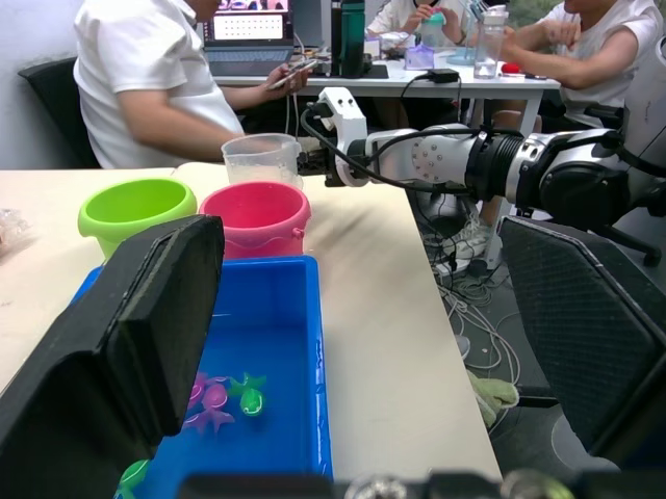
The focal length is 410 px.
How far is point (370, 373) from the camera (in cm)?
32.6
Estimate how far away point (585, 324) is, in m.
0.068
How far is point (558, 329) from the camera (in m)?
0.075
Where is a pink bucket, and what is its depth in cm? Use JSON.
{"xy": [264, 215], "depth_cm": 42.2}
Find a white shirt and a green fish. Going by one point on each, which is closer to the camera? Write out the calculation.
White shirt: at (137, 44), depth ≈ 75.6 cm
Green fish: at (251, 395), depth ≈ 28.6 cm
Comparison: 28.6 < 75.6
Closer: green fish
